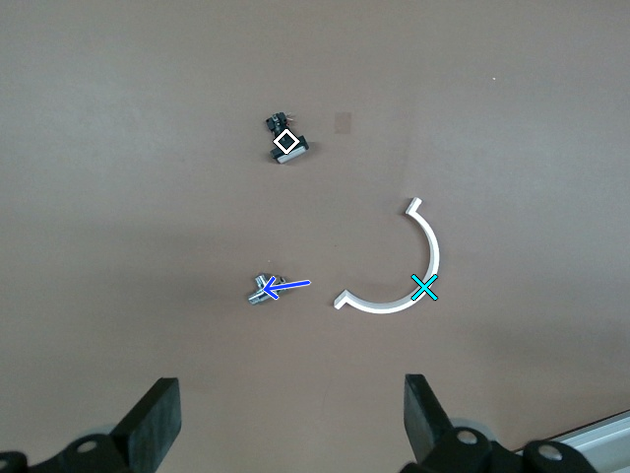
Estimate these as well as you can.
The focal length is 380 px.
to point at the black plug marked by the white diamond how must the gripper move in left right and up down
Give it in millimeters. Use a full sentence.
In the wrist camera view, aligning the jaws with the black plug marked by the white diamond takes a move of 34 mm to the left and 165 mm up.
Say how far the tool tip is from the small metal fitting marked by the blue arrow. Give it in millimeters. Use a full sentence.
The distance separating the small metal fitting marked by the blue arrow from the fingertips is 391 mm.
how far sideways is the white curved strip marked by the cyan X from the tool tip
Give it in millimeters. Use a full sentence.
With respect to the gripper tips, the lateral displacement of the white curved strip marked by the cyan X is 160 mm to the right.
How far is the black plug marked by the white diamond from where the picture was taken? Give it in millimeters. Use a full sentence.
The image puts the black plug marked by the white diamond at a depth of 514 mm.
